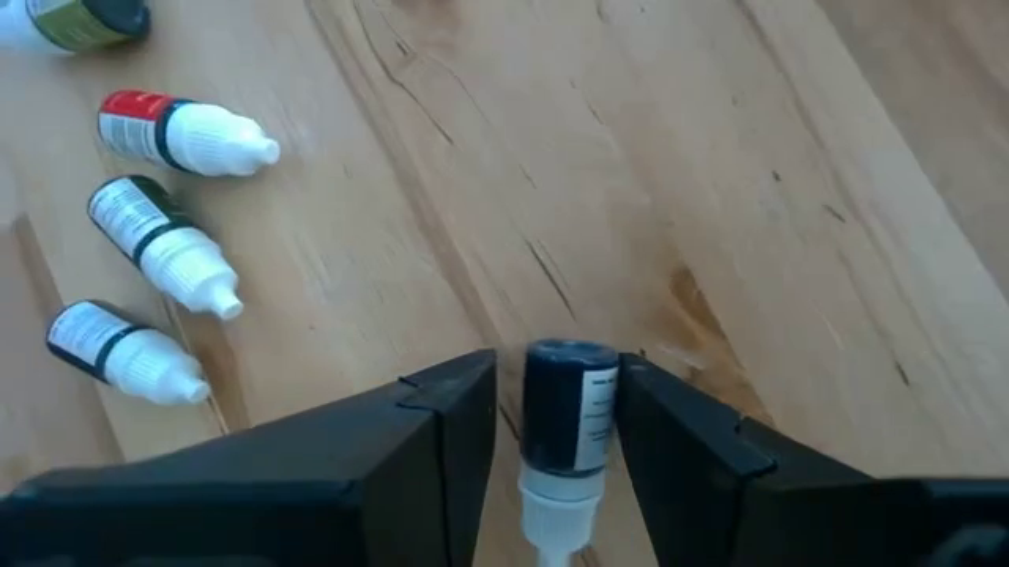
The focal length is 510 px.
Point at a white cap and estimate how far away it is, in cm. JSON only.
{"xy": [218, 142], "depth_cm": 11.1}
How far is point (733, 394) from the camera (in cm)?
9.2
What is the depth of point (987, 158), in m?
0.080
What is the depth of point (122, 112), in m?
0.116
